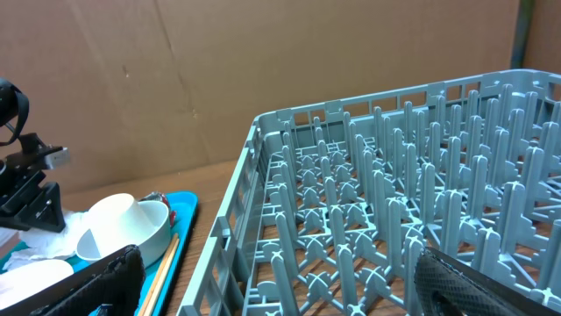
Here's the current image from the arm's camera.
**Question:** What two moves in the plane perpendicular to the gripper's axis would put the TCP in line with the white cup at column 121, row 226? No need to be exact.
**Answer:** The in-plane displacement from the gripper axis to the white cup at column 121, row 226 amounts to 20 cm to the left and 16 cm down.

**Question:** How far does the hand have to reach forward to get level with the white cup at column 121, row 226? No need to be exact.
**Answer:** The fingertips would draw even with the white cup at column 121, row 226 after a forward move of 21 cm.

